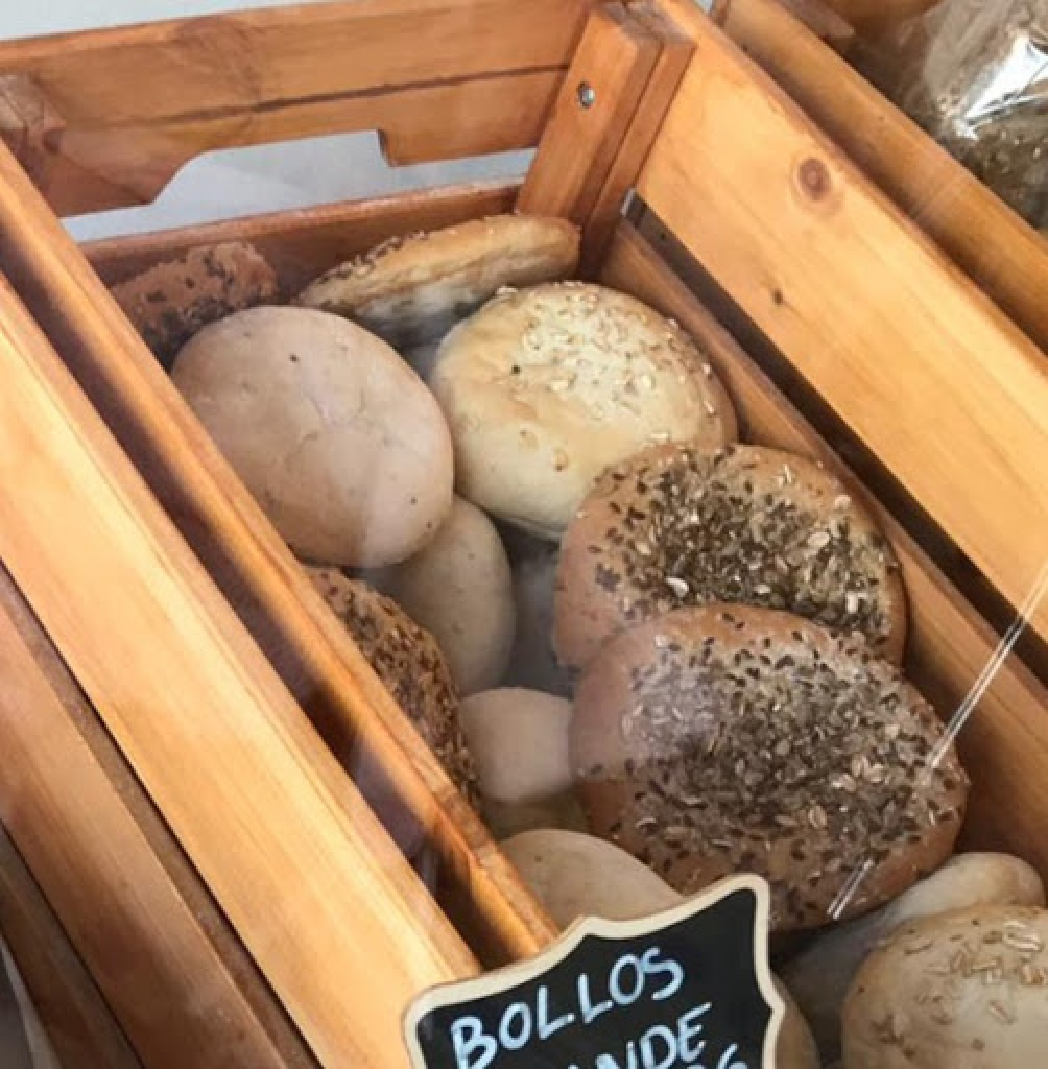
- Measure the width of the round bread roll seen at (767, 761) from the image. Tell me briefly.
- Something like 127 mm.
